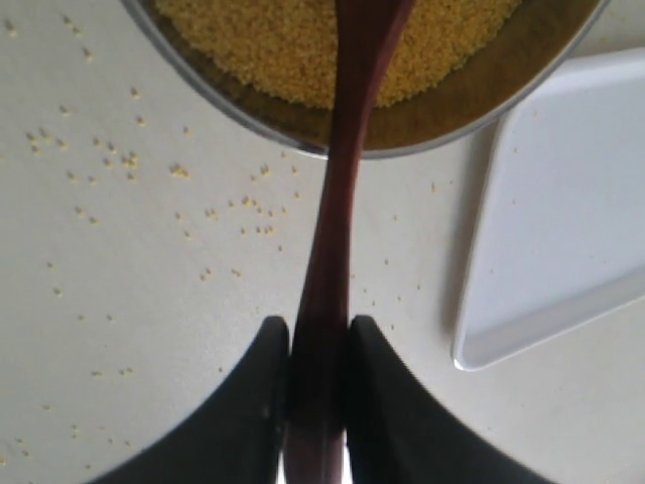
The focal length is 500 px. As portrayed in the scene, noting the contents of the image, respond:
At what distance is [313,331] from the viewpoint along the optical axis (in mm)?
104

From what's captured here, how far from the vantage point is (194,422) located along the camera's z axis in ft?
0.24

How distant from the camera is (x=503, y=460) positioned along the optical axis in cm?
6.5

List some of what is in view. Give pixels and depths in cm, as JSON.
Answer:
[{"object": "millet", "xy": [263, 41], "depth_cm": 12.1}, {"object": "metal bowl", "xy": [454, 132], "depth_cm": 13.4}, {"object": "wooden spoon", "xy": [343, 202], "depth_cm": 10.5}, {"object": "tray", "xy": [564, 202], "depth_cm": 28.9}]

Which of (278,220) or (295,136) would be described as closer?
(295,136)

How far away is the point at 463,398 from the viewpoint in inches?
13.92

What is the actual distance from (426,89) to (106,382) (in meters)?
0.17

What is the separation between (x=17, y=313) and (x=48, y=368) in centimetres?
2.9

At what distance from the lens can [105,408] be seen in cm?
21.3

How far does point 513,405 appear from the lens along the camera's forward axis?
398 millimetres

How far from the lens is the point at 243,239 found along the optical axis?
0.662ft

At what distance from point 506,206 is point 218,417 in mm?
226

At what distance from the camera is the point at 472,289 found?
0.921ft

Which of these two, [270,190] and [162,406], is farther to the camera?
[162,406]

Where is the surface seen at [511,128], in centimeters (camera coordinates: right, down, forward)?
(8.8, -4.2, 23.0)

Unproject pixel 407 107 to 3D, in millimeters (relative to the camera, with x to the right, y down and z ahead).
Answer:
(25, -33, 145)

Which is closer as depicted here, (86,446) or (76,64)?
(76,64)

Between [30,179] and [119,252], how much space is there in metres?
0.04
